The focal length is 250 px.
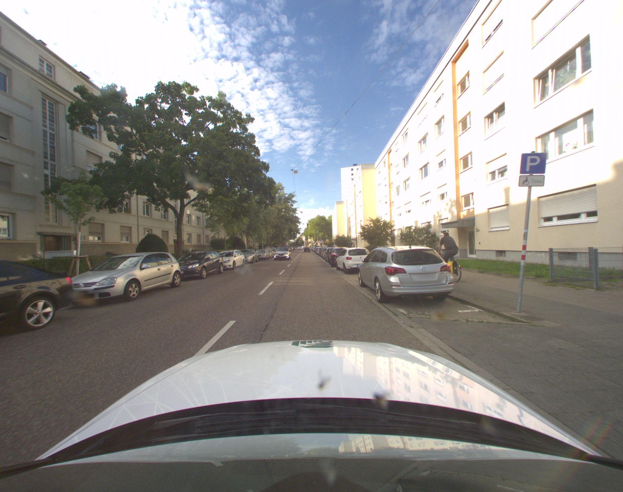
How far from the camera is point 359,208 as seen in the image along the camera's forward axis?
4946 cm

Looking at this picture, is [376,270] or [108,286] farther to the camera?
[108,286]

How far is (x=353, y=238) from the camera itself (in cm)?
6311

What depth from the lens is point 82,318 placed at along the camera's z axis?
5.58 meters

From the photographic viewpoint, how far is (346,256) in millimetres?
14090

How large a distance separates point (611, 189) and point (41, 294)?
16.8 m

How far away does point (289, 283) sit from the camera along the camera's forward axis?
1066 centimetres

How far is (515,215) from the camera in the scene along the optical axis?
13.3 meters

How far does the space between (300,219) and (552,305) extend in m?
65.7

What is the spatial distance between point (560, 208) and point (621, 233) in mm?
2576

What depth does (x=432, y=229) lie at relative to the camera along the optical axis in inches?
914

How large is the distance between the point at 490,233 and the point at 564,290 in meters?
9.38

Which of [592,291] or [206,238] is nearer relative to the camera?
[592,291]

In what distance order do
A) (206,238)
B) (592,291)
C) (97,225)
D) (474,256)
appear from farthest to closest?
(206,238), (97,225), (474,256), (592,291)

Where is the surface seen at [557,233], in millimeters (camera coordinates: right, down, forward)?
(10599, -536, 10942)

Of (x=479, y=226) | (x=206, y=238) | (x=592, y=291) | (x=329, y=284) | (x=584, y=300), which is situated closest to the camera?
(x=584, y=300)

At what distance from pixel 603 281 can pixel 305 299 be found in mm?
9132

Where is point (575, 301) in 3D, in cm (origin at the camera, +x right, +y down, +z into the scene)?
(604, 124, 583)

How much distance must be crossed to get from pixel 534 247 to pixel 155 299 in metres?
16.1

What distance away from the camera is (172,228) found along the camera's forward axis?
34172mm

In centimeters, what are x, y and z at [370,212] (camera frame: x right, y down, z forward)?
(1065, -603, 4543)

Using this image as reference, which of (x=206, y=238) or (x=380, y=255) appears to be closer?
(x=380, y=255)

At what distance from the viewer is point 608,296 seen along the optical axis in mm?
6100
